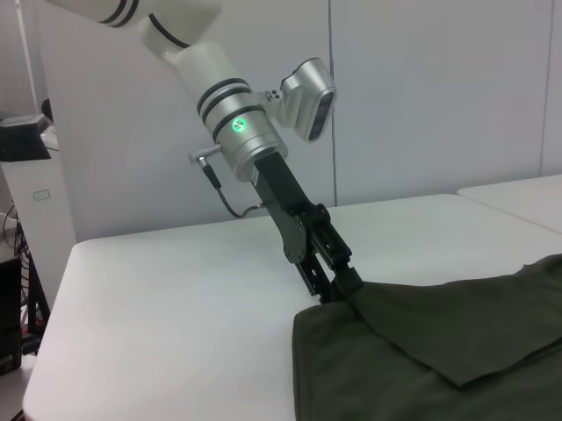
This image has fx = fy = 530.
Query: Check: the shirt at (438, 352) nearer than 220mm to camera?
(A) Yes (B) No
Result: (B)
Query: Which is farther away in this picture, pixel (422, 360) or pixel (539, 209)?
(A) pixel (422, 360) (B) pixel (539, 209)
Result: (B)
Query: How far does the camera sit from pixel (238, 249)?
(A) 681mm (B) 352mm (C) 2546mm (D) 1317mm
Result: (A)
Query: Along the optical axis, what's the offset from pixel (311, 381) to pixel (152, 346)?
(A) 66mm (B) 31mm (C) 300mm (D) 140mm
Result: (A)
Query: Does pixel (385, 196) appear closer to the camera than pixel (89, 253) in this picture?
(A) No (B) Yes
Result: (A)
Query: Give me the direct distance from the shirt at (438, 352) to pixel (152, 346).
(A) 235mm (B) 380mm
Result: (A)
